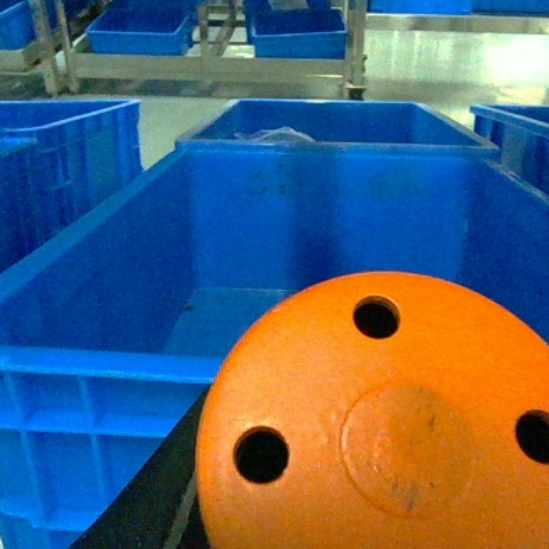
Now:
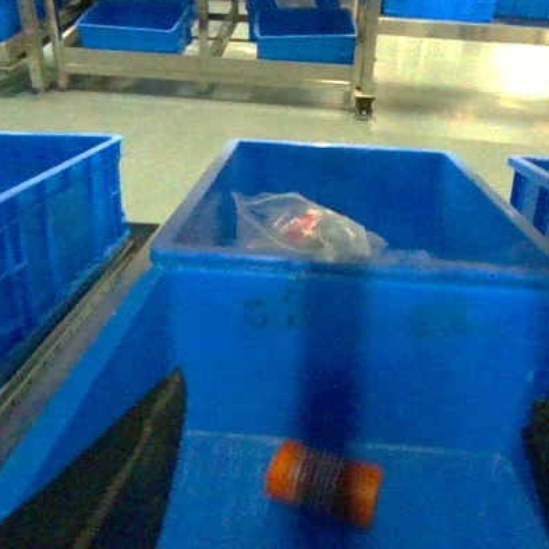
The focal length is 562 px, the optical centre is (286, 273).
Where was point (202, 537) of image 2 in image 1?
[220, 338]
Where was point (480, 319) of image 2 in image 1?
[423, 181]
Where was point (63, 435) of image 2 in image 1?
[130, 205]
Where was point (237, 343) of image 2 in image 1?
[242, 209]
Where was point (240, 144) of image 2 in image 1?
[240, 101]
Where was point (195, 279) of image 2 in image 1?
[209, 158]
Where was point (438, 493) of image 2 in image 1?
hidden
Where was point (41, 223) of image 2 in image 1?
[81, 153]
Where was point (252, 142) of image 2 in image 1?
[251, 100]
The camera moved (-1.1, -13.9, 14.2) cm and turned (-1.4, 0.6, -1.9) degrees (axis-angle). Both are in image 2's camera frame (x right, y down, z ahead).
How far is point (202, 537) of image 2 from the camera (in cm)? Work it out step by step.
Match in image 1: (220, 338)
Lens distortion: small
Without the rotation = (220, 338) rotated by (1.4, -0.6, 1.9) degrees = (212, 322)
Disparity in y = 322 - 537 = -215 px
Pixels from centre = 322 - 273 = 49 px
Depth = (focal length × move down - pixels from centre × move ahead) / disparity = (562 × (-13.9) - 49 × 14.2) / (-215) = (-7811.8 - 695.8) / (-215) = -8507.6 / (-215) = 39.6 cm
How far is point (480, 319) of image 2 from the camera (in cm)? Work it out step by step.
Match in image 1: (423, 181)
Lens distortion: small
Without the rotation = (423, 181) rotated by (1.4, -0.6, 1.9) degrees = (421, 172)
Disparity in y = 172 - 319 = -147 px
Pixels from centre = 172 - 273 = -101 px
Depth = (focal length × move down - pixels from centre × move ahead) / disparity = (562 × (-13.9) - (-101) × 14.2) / (-147) = (-7811.8 - (-1434.2)) / (-147) = -6377.6 / (-147) = 43.4 cm
